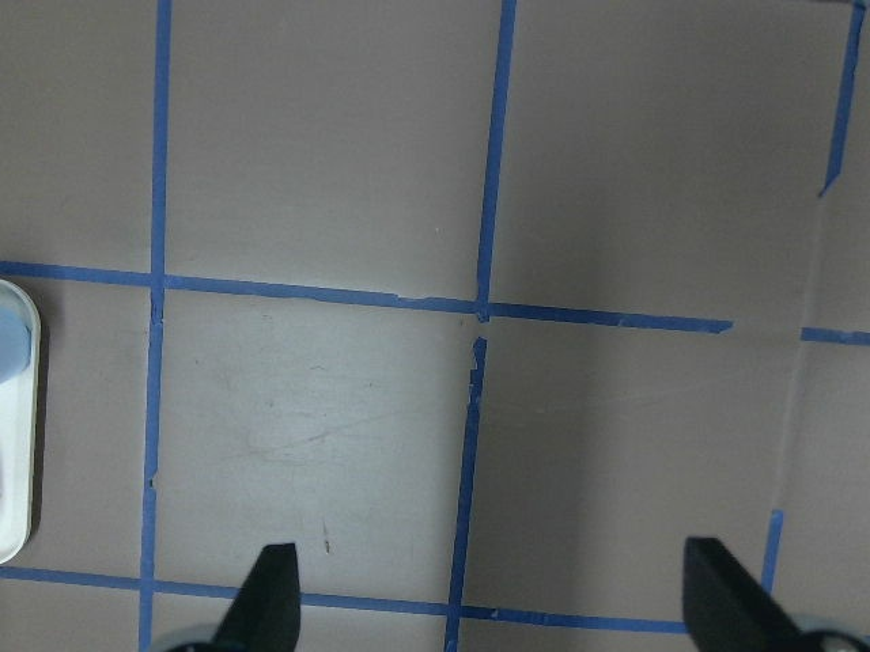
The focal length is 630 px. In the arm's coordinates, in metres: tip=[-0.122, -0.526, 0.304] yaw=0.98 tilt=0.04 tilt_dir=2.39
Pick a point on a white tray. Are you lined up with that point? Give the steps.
White tray: pixel (19, 390)
Going straight down, the gripper lands at: (456, 373)
Error right in the image: about -0.323 m
Error up in the image: about -0.005 m
Image right, in the arm's axes = (cos(yaw), sin(yaw)) = (cos(0.98), sin(0.98)) = (0.557, 0.830)
Image up, in the arm's axes = (-sin(yaw), cos(yaw)) = (-0.830, 0.557)
Move = error right * image right + error up * image up = -0.323 * (0.557, 0.830) + (-0.005) * (-0.830, 0.557) = (-0.176, -0.271) m
Goal = tip + move = (-0.122, -0.526) + (-0.176, -0.271) = (-0.298, -0.797) m
Distance to move = sqrt((-0.176)^2 + (-0.271)^2) = 0.323 m
Lined up (within 0.02 m)? 0.323 >= 0.02, so no
